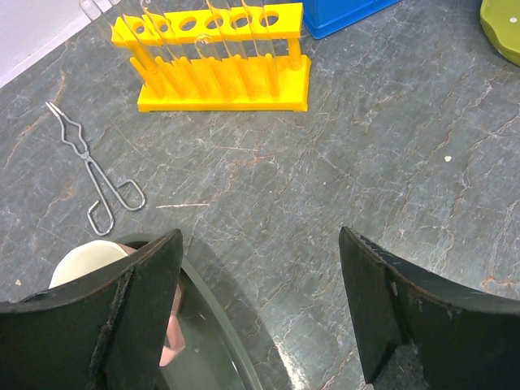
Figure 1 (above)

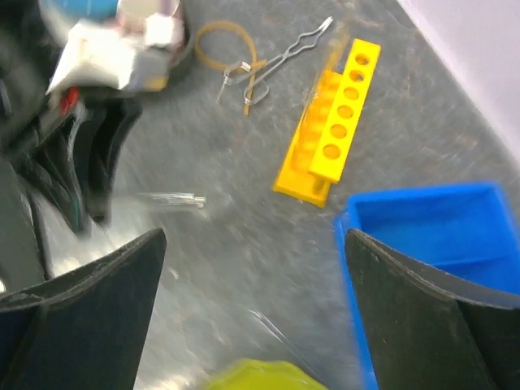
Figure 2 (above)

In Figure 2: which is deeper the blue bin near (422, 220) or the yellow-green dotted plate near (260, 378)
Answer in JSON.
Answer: {"result": "blue bin"}
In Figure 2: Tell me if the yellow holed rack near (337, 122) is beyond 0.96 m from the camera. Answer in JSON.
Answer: {"result": false}
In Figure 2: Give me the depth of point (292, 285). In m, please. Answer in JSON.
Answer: {"result_m": 0.421}
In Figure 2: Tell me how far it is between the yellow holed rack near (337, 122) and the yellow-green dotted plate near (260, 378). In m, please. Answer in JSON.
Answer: {"result_m": 0.325}
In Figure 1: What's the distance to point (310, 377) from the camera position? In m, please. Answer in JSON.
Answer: {"result_m": 0.303}
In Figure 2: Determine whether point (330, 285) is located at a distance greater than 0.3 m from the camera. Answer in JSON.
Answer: {"result": true}
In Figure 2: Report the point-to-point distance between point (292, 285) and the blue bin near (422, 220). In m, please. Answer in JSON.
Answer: {"result_m": 0.211}
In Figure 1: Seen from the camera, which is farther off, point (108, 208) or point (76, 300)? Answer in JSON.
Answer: {"result": "point (108, 208)"}
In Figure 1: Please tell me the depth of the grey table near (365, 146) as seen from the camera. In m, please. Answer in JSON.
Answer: {"result_m": 0.370}
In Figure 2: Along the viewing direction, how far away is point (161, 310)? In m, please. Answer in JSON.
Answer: {"result_m": 0.404}
